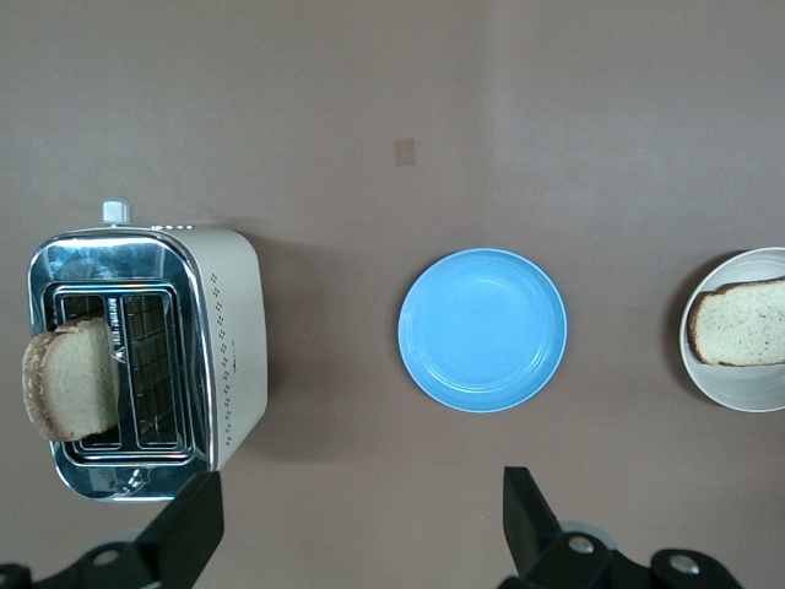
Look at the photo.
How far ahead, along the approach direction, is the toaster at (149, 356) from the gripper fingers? 0.280 m
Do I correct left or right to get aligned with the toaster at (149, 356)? left
